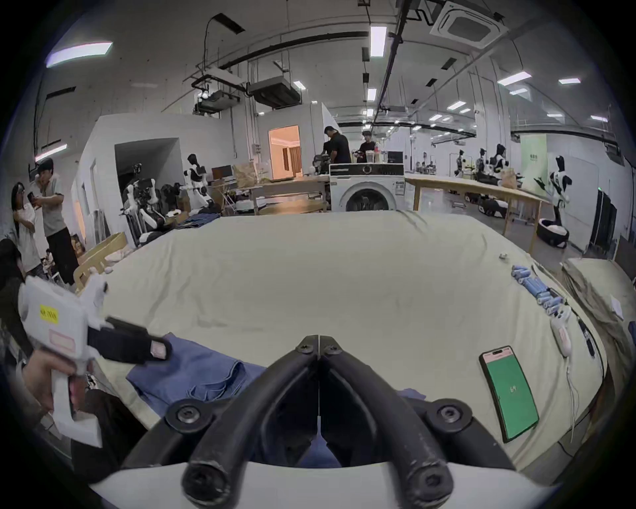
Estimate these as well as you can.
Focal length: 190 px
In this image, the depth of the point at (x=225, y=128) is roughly 487.5 centimetres.
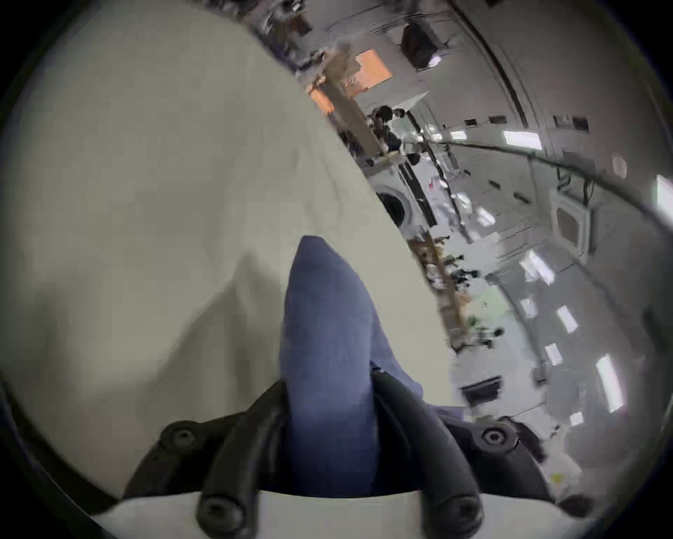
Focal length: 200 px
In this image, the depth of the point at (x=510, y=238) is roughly 499.3 centimetres.
